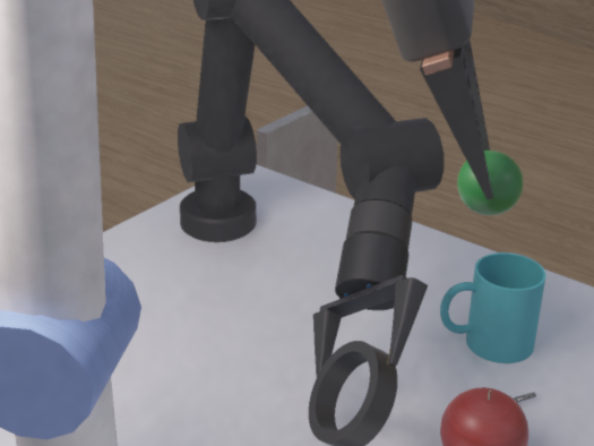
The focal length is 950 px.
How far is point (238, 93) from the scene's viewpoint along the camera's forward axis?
1146 millimetres

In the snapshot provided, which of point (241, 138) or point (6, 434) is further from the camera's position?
point (241, 138)

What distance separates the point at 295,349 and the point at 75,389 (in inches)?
16.02

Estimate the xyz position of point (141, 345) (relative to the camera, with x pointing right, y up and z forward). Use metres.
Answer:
(-0.172, -0.136, 1.070)

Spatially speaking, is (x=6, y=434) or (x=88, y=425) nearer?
(x=88, y=425)

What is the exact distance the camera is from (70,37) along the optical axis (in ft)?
1.971

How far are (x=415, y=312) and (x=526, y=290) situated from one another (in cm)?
19.8

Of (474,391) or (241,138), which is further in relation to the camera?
(241,138)

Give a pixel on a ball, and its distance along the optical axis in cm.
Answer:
(500, 185), 59.7 cm

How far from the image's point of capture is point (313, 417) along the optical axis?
88.8 cm

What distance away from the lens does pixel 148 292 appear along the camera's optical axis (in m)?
1.163

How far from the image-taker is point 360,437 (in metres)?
0.838

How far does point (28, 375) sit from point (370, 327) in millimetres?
496

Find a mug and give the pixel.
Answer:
(499,308)

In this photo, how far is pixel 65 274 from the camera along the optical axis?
67.7 centimetres

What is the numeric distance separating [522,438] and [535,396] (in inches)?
5.31

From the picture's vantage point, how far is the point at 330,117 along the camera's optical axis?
996 mm

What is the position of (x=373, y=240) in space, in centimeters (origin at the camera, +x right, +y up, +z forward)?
(7.5, -1.7, 91.8)

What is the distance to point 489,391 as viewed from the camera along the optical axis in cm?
87.0
